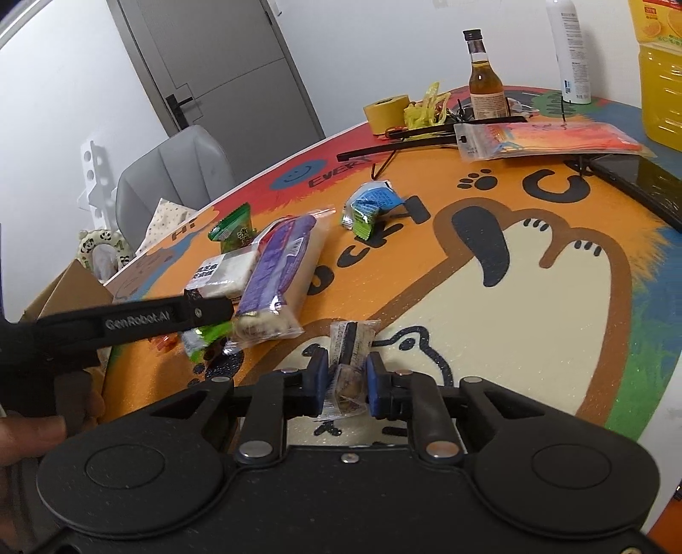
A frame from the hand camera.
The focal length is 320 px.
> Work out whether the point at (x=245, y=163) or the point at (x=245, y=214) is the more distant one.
point at (x=245, y=163)
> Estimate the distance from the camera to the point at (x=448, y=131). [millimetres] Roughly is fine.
393
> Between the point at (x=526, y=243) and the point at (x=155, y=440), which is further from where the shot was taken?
point at (x=526, y=243)
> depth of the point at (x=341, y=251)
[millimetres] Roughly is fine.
267
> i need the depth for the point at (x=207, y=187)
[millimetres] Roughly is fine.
976
